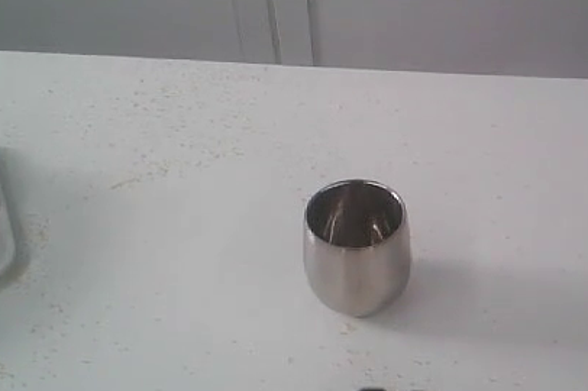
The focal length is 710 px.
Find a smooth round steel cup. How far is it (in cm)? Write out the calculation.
Pixel: (364, 213)
Edges: (357, 180), (357, 316)
Size in pixels = 316 - 180 = 136 px
Actual size ≈ 9.4 cm
Depth = focal length * actual size / size in pixels = 710 * 9.4 / 136 = 49.1 cm
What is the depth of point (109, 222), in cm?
57.7
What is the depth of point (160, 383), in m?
0.469
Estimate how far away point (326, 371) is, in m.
0.473
